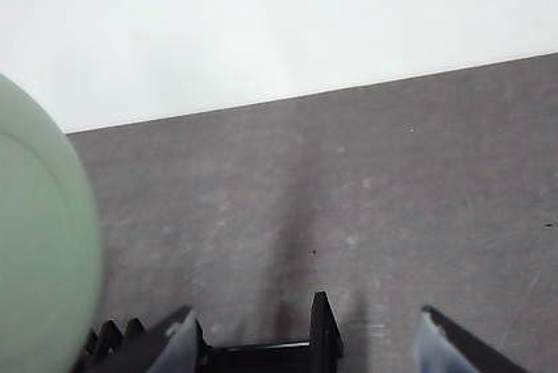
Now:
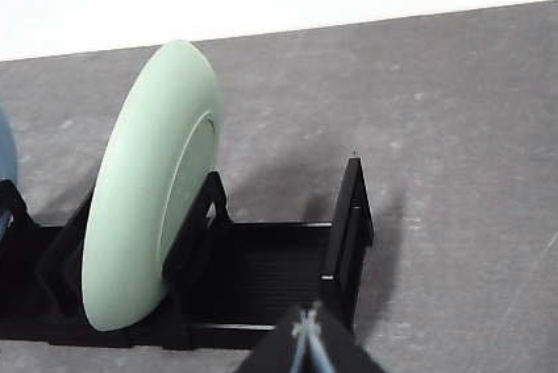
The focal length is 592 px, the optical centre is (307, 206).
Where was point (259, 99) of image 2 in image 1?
[215, 192]
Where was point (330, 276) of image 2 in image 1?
out of view
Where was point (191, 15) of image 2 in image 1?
[134, 98]
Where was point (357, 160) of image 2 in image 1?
[322, 294]
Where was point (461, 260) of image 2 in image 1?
hidden
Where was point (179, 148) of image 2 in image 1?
hidden
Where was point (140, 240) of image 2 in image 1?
out of view
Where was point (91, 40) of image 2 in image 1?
hidden
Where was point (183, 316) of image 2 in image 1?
out of view
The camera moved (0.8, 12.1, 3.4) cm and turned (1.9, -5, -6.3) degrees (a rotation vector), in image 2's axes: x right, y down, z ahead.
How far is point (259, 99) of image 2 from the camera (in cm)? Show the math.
Same point in image 1: (215, 192)
Lens distortion: small
Without the rotation = (215, 192) rotated by (-1.9, 5, 6.3) degrees = (268, 205)
Disparity in y = 205 - 99 = 106 px
Pixels from centre = 205 - 206 = -1 px
Depth = (focal length * move down - pixels from centre * move ahead) / disparity = (592 * 12.1 - (-1) * 3.4) / 106 = (7163.2 - (-3.4)) / 106 = 7166.6 / 106 = 67.6 cm
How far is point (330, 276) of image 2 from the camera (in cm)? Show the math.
Same point in image 1: out of view, so can't triangulate
Depth: about 34.5 cm
